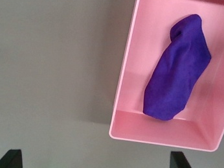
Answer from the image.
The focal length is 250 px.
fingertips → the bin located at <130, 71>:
422 mm.
